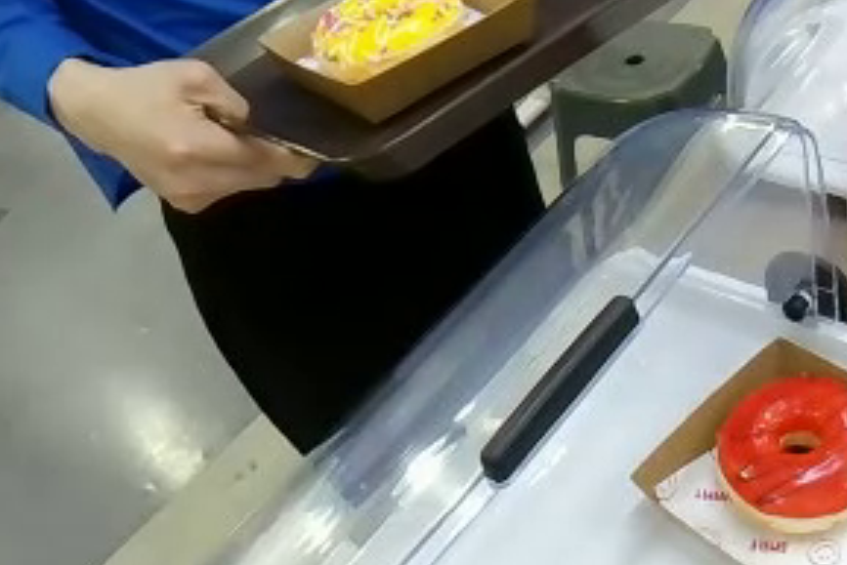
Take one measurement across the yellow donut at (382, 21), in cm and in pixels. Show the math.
Actual span ≈ 9.3 cm
Edge pixels: (311, 43), (460, 0)
Span in pixels = √((460 - 311)² + (43 - 0)²) = 155 px
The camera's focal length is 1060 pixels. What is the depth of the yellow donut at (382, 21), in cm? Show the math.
Distance = focal length · actual span / span in pixels = 1060 · 9.3 / 155 = 63.6 cm
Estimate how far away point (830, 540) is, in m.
0.505
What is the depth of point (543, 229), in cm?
50.6
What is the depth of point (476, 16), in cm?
57.5
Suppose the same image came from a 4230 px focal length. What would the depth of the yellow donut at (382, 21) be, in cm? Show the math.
Distance = focal length · actual span / span in pixels = 4230 · 9.3 / 155 = 253.8 cm
